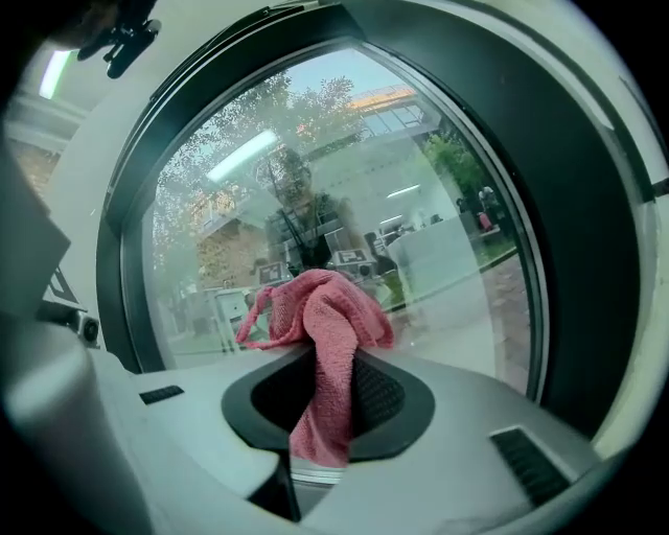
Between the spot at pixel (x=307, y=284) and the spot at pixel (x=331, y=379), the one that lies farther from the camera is the spot at pixel (x=307, y=284).
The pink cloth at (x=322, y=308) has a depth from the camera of 10 cm.
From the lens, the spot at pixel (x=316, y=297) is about 10 cm away.
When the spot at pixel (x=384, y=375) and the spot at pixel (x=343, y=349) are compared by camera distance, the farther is the spot at pixel (x=343, y=349).
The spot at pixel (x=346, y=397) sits 8 cm from the camera.
